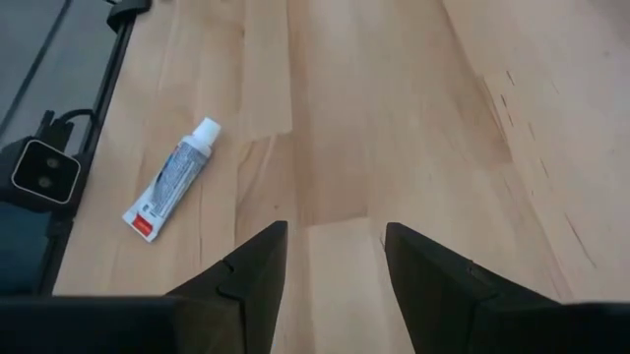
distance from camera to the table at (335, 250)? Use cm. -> 19.7
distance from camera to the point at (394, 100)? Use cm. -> 23.8
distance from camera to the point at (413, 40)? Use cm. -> 25.9
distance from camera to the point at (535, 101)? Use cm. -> 20.8
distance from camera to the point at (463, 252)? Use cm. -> 17.8
